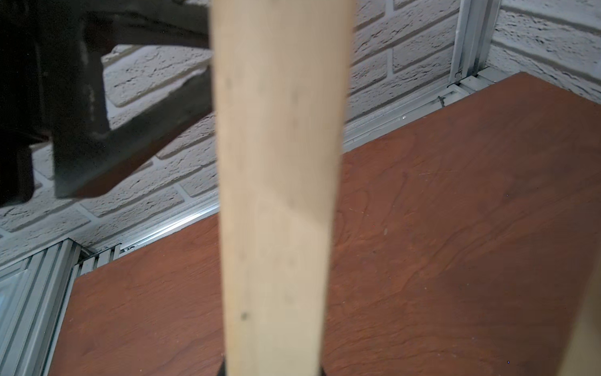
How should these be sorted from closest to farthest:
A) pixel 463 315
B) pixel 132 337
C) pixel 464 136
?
pixel 463 315 < pixel 132 337 < pixel 464 136

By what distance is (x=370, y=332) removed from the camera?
0.242 m

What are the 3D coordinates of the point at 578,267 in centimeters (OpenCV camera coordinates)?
(21.9, 5.9, 24.1)

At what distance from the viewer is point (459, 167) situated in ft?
1.050

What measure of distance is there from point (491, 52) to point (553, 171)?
23.0cm

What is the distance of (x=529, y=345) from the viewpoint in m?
0.217

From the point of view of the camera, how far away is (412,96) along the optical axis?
1.528 ft

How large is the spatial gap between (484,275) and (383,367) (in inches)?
4.48

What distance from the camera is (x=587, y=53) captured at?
334mm

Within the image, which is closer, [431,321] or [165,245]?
[431,321]

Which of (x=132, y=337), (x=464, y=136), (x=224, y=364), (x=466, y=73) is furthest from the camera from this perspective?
(x=466, y=73)

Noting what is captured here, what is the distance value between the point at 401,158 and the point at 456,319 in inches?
6.87

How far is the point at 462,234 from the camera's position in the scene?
0.276 m

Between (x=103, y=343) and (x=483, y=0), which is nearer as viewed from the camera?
(x=103, y=343)

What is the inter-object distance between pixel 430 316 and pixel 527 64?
0.357 metres

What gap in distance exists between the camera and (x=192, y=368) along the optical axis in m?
0.254

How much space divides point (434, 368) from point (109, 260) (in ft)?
1.456

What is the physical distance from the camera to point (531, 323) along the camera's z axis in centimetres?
22.5

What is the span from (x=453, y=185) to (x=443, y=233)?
5.7 cm

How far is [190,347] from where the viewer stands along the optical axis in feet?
0.878

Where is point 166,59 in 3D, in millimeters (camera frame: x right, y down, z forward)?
(-170, -152, 324)

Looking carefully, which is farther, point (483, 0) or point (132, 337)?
point (483, 0)

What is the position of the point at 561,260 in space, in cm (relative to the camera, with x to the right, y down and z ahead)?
(21.1, 5.5, 24.6)
